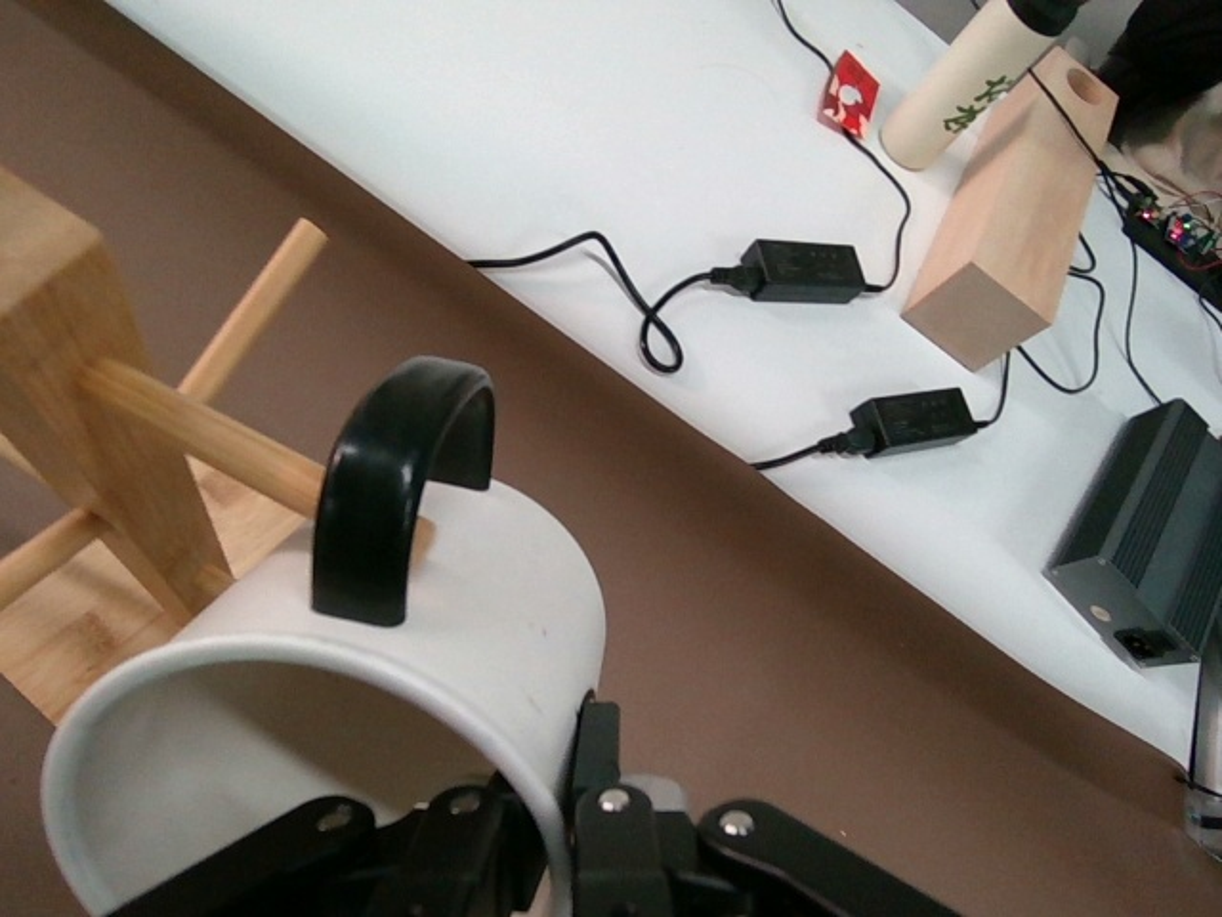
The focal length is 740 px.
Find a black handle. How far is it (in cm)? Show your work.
Position in the image: (422, 428)
Endpoints: (371, 623), (437, 358)
Apparent span = √((437 - 371)² + (623 - 358)²) = 273 px
Actual span ≈ 5.0 cm
Depth = focal length · actual span / apparent span = 740 · 5.0 / 273 = 13.6 cm
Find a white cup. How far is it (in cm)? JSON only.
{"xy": [277, 705], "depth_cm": 18.1}
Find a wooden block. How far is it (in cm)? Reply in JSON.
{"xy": [990, 281], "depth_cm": 64.2}
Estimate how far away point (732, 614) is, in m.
0.519
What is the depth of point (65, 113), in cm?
47.5
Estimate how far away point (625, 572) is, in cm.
50.1
